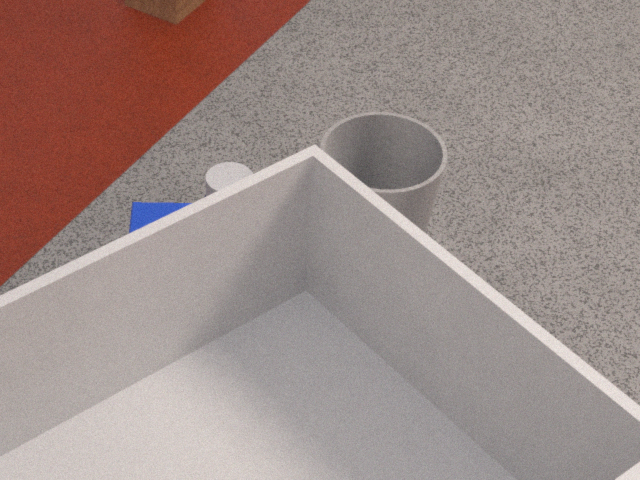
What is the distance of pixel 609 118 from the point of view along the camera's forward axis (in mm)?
1114

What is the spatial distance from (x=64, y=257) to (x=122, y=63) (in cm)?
127.6

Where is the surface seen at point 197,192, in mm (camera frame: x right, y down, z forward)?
(-89, -34, 1028)

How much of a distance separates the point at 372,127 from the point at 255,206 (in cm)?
12.2

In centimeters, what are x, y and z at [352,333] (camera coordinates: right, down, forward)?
(2.1, 6.1, 92.7)

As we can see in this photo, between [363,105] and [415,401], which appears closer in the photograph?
[415,401]

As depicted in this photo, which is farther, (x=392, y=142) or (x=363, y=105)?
(x=363, y=105)

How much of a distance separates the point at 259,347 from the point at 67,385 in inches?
5.22

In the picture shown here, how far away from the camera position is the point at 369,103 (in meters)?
1.11

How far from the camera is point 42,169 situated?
2.01 metres

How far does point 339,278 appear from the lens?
0.91m

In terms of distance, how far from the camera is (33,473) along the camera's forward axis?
0.83 meters

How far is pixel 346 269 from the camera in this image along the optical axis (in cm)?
90.1

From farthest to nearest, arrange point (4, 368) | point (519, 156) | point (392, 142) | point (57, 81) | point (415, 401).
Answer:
1. point (57, 81)
2. point (519, 156)
3. point (392, 142)
4. point (415, 401)
5. point (4, 368)

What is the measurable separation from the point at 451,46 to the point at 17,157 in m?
1.01

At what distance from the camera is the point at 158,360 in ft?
2.92

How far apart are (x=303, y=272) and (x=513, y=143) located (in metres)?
0.24

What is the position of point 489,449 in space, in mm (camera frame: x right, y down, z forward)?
(102, 126, 855)

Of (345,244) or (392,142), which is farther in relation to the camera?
(392,142)

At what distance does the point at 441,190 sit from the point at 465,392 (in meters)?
0.23

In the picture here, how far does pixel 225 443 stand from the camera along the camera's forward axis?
0.85 metres

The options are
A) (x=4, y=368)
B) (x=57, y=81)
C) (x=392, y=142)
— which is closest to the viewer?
(x=4, y=368)

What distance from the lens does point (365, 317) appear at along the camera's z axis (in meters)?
0.91
